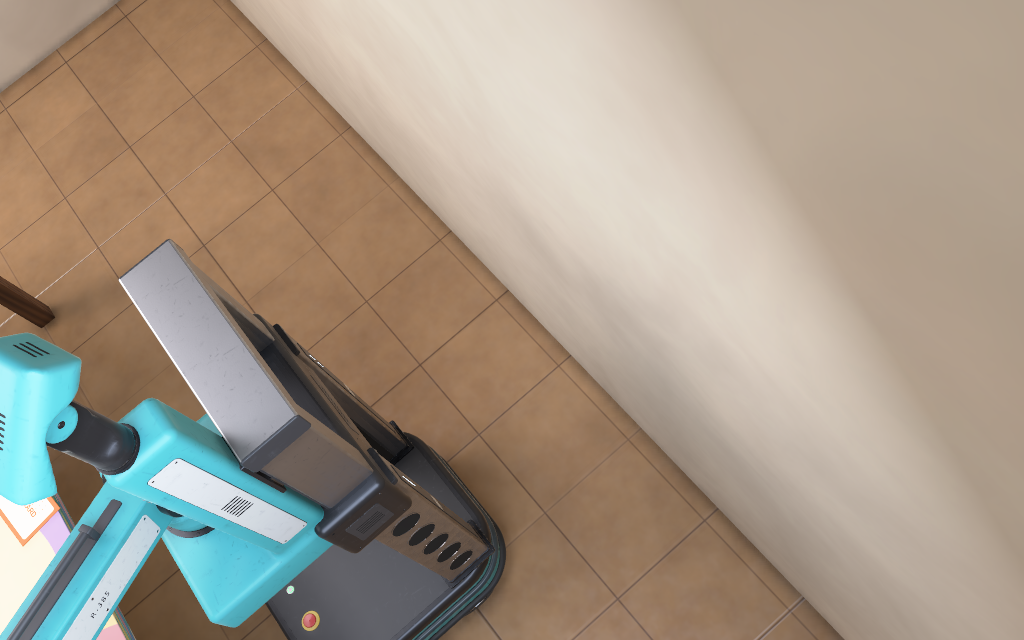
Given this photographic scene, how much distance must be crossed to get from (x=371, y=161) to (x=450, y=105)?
5.159 ft

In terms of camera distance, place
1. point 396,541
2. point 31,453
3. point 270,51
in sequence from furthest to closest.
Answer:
point 270,51 > point 396,541 > point 31,453

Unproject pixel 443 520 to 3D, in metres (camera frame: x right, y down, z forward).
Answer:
(-0.143, 0.418, 1.976)

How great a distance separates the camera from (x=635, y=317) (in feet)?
5.451

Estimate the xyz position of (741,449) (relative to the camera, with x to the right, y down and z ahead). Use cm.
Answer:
(41.4, 23.4, 170.8)

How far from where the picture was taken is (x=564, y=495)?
101.59 inches

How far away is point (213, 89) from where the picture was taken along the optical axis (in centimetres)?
352.8

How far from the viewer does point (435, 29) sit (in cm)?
140.0

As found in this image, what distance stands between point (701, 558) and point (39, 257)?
252.4cm

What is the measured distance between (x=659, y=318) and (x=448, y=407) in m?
1.347

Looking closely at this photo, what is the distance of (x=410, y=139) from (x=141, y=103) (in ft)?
5.619

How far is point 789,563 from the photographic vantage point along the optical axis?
2.155 m

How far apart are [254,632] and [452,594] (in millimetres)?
707

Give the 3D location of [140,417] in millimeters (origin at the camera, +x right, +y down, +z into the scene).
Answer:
(-486, 128, 1240)

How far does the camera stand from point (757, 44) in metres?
0.677

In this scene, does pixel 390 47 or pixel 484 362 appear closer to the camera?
pixel 390 47

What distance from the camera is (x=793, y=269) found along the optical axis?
0.915 meters

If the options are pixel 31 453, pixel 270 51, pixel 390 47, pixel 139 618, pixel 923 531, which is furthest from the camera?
pixel 270 51

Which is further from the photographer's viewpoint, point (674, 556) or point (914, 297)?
point (674, 556)

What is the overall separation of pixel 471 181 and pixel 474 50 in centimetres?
76.8

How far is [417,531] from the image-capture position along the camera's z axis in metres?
1.927

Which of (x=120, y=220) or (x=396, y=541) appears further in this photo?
(x=120, y=220)

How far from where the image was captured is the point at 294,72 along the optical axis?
346.6cm
